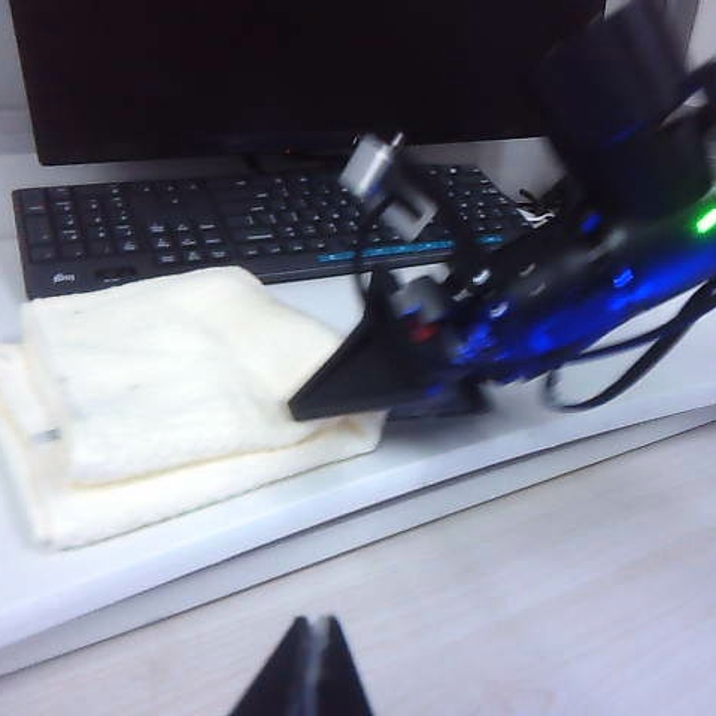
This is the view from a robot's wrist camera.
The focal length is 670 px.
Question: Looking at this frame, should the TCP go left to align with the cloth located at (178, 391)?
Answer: Yes

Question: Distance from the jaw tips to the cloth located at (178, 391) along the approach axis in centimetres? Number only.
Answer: 21

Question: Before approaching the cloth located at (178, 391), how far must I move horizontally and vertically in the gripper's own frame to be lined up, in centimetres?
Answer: left: 9, down: 9

